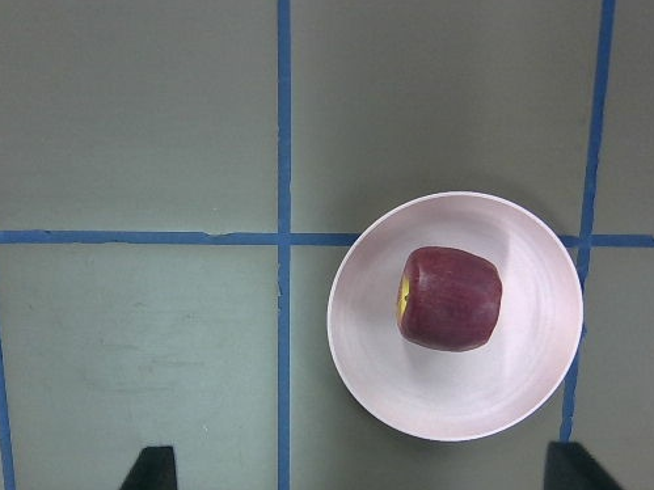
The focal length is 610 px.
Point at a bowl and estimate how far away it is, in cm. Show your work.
Pixel: (433, 395)
Endpoints: (414, 436), (494, 197)
Span in the image = sqrt((494 - 414)**2 + (436 - 197)**2) = 252 px
Physical span ~ 19.7 cm
Depth = focal length * physical span / span in the image = 610 * 19.7 / 252 = 47.7 cm
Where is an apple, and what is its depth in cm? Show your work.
Pixel: (451, 287)
Endpoints: (441, 348), (457, 249)
Span in the image = sqrt((457 - 441)**2 + (348 - 249)**2) = 100 px
Physical span ~ 7.2 cm
Depth = focal length * physical span / span in the image = 610 * 7.2 / 100 = 43.9 cm
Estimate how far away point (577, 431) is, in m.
0.523
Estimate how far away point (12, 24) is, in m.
0.462
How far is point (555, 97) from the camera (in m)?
0.470
